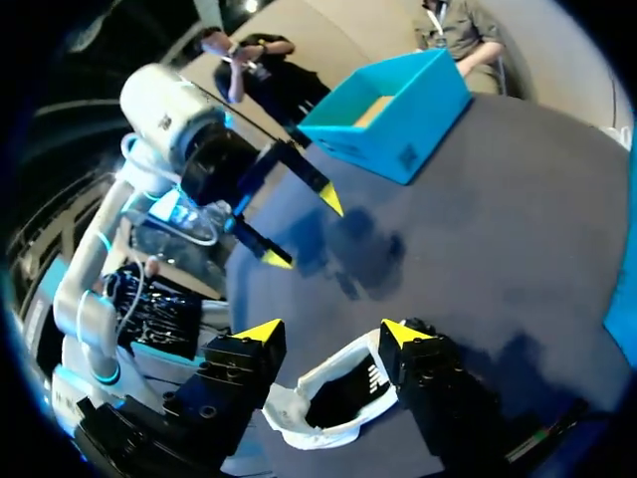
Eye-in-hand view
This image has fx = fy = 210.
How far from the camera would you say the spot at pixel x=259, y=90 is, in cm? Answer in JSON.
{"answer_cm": 102.8}
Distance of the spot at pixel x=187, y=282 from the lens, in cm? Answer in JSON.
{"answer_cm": 219.8}
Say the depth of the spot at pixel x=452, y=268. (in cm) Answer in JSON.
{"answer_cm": 25.1}
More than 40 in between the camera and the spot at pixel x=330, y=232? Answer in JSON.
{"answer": false}
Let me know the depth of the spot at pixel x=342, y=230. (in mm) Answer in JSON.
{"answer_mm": 438}
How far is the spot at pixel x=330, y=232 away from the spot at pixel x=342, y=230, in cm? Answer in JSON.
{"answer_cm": 3.6}
